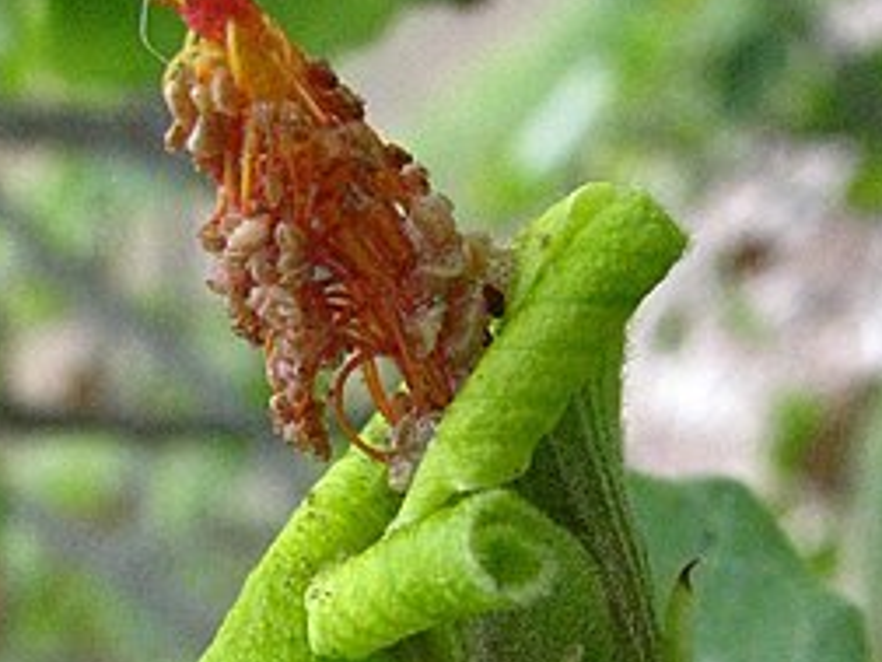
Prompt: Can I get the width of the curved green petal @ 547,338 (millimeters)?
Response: 4 millimeters

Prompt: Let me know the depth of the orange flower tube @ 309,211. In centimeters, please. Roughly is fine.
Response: 15 centimeters

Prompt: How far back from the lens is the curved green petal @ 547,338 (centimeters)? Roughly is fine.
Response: 14 centimeters

